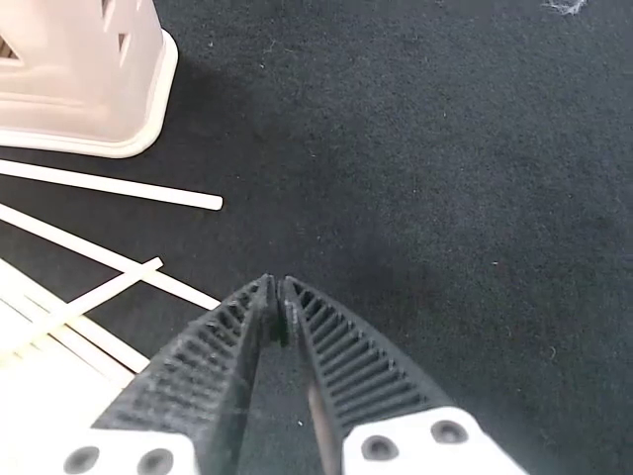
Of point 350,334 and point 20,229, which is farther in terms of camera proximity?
point 20,229

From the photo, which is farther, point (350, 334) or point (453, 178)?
point (453, 178)

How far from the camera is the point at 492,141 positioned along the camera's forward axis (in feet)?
0.698

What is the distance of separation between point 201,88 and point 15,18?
0.091m

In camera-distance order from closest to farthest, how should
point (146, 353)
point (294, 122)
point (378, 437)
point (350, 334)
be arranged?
point (378, 437), point (350, 334), point (146, 353), point (294, 122)

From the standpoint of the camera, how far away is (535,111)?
0.720ft

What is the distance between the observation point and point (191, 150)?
0.674 ft

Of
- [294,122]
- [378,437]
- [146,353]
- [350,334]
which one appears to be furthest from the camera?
[294,122]

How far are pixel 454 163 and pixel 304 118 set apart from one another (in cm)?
7.3

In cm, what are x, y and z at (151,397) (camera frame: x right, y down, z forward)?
(-3.1, 3.3, 8.9)

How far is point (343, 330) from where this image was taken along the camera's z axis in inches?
4.34

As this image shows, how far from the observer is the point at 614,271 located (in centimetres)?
19.2

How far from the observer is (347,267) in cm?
18.9

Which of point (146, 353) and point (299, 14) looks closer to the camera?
point (146, 353)

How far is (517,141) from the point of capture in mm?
213

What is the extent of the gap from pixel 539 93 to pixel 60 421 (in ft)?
0.827

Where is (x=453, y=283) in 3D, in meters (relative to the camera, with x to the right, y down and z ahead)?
(0.060, 0.022, 0.188)

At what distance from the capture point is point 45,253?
0.186 meters

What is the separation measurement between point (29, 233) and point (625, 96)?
0.286m

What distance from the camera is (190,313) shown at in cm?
18.0

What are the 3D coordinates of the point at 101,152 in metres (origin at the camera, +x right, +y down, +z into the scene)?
(-0.092, -0.035, 0.199)

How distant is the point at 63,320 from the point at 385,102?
0.170 metres

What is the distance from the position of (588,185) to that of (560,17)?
0.100m
